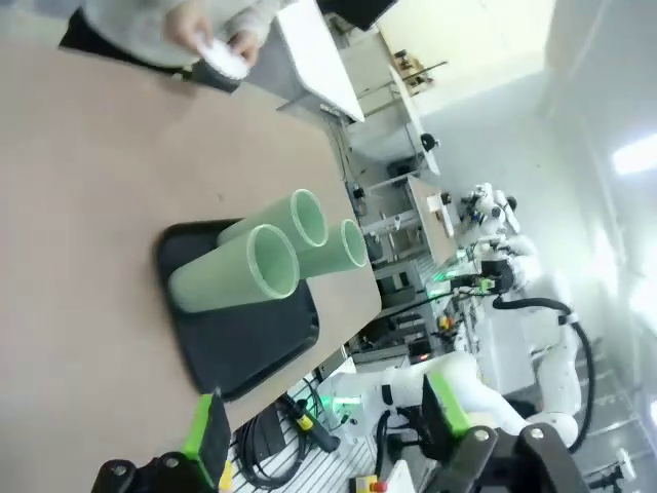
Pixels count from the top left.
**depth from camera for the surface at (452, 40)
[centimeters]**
Looks like 414.1 cm.

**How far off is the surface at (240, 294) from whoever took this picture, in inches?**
Looks like 16.0 in.

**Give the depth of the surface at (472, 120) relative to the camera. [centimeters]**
Around 418.5 cm.

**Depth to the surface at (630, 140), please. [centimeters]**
Roughly 207.4 cm.

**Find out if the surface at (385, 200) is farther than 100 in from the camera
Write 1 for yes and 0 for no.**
1

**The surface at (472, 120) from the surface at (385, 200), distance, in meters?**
Looks like 1.514 m.

